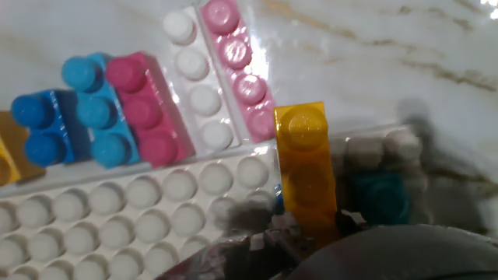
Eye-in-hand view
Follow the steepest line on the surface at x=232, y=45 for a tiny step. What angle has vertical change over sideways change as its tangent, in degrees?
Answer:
4
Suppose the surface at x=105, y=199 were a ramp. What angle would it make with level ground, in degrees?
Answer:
11
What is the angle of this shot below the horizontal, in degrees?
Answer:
83
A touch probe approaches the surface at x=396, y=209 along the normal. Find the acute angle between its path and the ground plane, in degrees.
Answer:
85
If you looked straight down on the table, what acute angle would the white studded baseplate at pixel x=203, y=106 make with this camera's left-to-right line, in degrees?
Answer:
71
